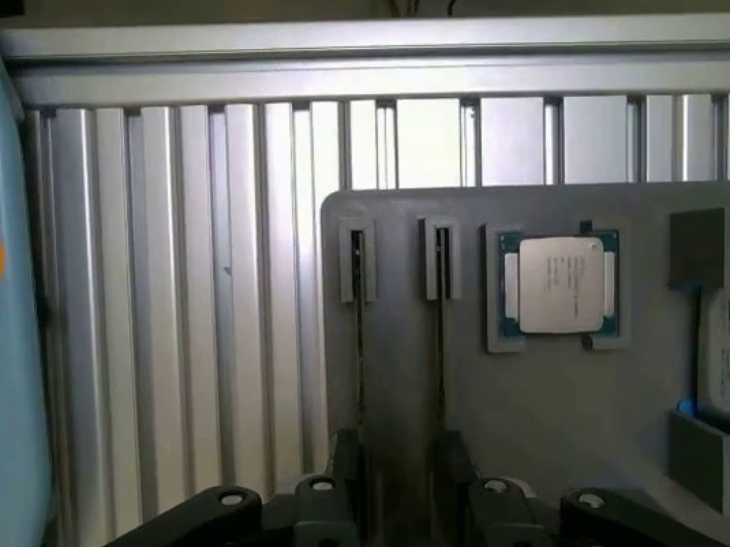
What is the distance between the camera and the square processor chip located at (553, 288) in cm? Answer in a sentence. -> The depth is 23.7 centimetres.
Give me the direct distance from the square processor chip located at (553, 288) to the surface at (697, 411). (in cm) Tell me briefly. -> Around 9.2 centimetres, point to point.
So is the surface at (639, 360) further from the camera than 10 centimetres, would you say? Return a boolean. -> true
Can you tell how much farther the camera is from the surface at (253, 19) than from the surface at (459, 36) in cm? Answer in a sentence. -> The gap is 82.6 centimetres.
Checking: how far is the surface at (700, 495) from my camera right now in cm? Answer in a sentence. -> It's roughly 23.2 centimetres from the lens.
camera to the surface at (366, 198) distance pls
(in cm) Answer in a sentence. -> It's roughly 25.0 centimetres from the lens.
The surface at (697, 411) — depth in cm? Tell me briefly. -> Close to 24.8 centimetres.
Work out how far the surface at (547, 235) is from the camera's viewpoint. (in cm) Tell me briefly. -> Estimated at 25.0 centimetres.
